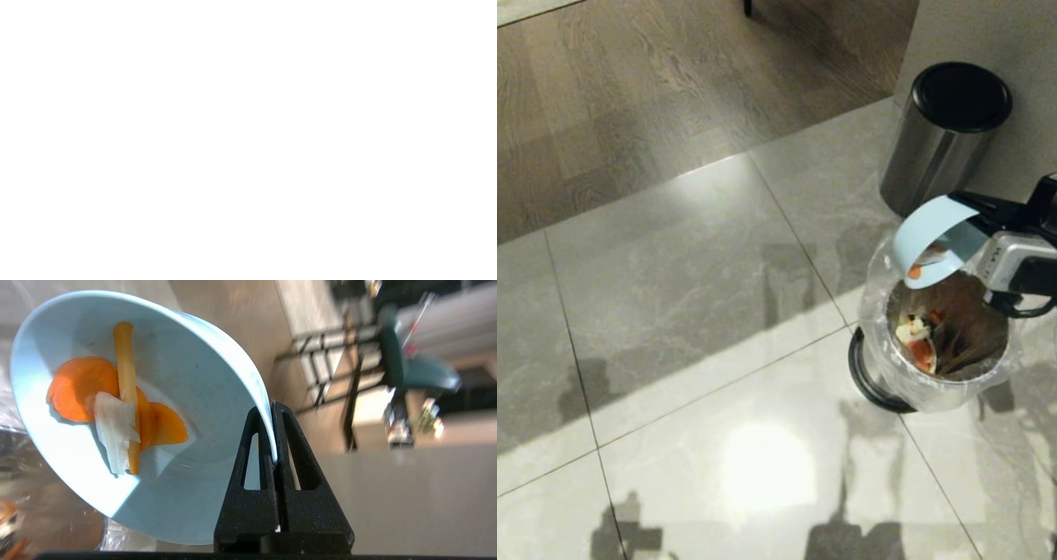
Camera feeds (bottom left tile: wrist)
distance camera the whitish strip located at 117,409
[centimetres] 12.4cm
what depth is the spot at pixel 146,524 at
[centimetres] 14.2cm
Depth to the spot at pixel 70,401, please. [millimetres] 118mm
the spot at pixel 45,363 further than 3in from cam yes
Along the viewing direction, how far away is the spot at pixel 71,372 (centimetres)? 11.4cm
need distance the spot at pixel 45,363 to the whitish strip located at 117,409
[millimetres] 34mm
